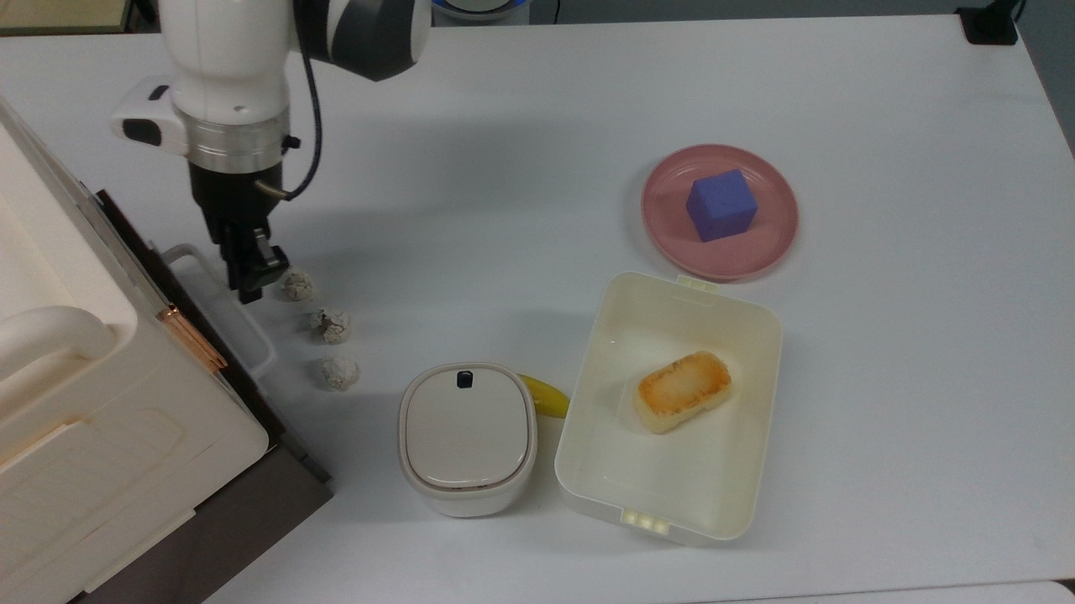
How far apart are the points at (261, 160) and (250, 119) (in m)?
0.04
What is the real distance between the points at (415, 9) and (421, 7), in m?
0.007
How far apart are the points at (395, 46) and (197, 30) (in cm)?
14.6
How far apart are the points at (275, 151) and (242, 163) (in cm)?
2.8
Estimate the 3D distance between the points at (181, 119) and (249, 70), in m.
0.08
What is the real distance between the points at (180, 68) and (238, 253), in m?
0.19
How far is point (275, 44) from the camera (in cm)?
53.0
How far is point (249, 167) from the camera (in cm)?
58.8
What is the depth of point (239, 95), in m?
0.54
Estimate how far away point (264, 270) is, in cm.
65.2
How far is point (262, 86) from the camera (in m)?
0.55
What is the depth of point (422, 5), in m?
0.59
